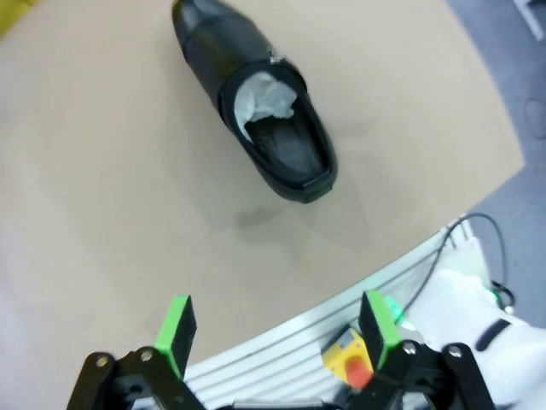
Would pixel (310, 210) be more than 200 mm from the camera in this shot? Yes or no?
yes
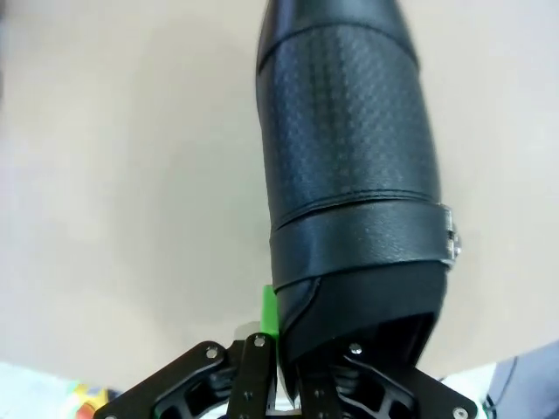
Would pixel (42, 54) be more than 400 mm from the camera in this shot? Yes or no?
no
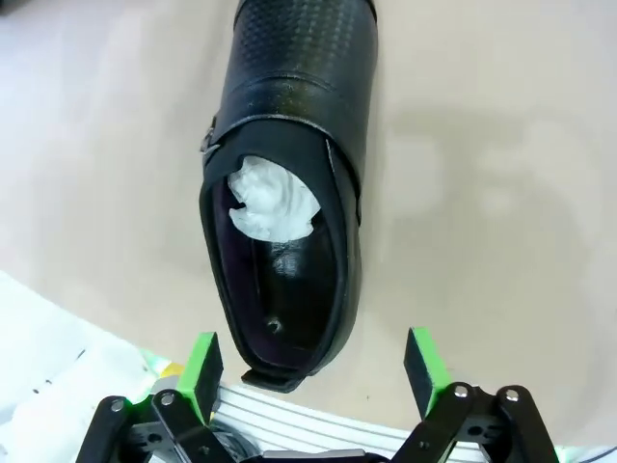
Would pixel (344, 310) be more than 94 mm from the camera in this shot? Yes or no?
yes
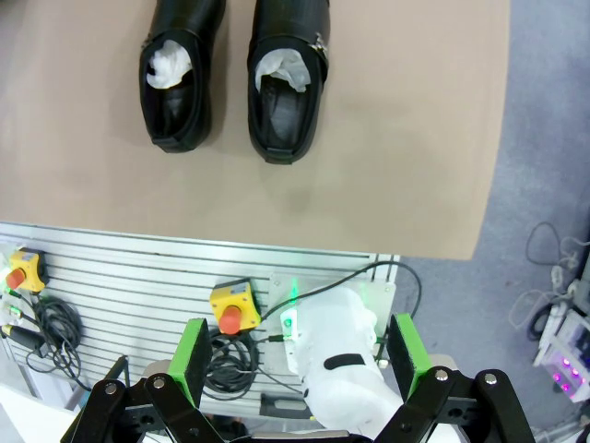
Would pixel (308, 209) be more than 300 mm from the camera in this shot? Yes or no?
yes
